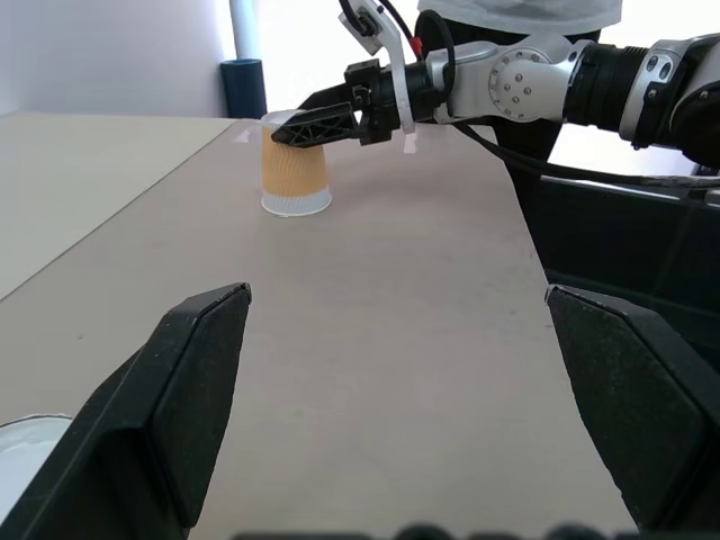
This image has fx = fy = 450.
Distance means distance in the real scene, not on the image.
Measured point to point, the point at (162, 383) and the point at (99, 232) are 38.7 cm apart.
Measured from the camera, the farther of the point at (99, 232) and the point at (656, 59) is the point at (99, 232).
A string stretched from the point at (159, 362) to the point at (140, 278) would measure 29.6 cm.
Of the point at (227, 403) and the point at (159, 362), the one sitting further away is the point at (227, 403).
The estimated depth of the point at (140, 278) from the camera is 33.0 cm.
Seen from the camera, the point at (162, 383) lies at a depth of 6.3 cm.
